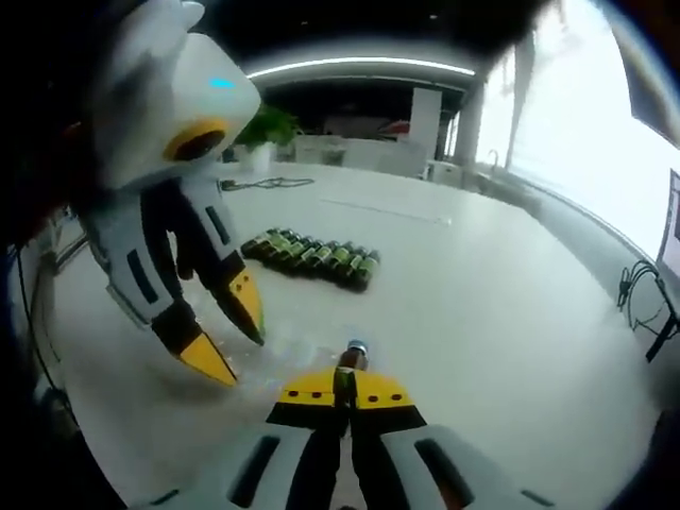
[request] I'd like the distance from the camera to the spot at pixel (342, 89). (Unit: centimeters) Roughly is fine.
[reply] 407 cm.
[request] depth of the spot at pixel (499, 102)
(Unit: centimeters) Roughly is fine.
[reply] 198 cm.
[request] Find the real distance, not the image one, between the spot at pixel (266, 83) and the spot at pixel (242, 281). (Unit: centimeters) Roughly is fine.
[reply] 581 cm.
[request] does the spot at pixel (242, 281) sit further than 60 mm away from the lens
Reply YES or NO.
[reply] YES.
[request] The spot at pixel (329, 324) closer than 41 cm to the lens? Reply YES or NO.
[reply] YES.
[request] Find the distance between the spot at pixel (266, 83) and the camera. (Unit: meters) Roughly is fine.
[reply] 3.74 m.
